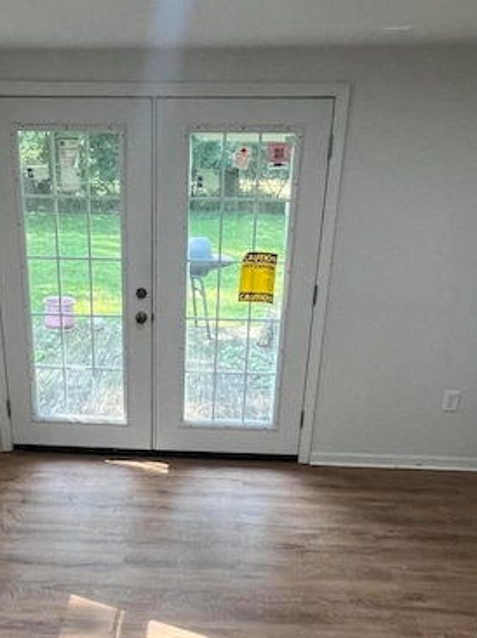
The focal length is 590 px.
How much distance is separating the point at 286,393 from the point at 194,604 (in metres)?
1.41

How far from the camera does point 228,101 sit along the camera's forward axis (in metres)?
3.04

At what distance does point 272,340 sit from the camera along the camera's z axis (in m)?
3.33

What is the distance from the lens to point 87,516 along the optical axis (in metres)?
2.77

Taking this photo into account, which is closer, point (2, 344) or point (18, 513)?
point (18, 513)

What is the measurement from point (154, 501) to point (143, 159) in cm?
173

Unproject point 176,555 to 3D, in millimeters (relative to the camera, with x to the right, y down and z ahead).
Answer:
(-287, 1081, 2539)

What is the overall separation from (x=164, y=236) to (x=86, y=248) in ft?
1.39

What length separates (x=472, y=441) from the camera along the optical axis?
3.53 m

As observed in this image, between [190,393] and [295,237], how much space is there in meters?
1.02

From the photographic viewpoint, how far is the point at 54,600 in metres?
2.19

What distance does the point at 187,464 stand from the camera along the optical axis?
11.1 feet

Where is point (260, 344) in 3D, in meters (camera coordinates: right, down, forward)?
(0.10, 0.17, 3.34)

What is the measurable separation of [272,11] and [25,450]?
2.57m

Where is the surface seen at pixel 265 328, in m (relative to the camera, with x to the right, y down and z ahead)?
(0.12, 0.09, 3.32)

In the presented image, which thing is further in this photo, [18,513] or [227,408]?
[227,408]

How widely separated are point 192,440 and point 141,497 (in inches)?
21.9

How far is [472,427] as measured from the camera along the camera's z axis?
3.51 meters

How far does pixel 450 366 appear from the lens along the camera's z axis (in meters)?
3.42

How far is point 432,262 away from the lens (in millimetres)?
3282
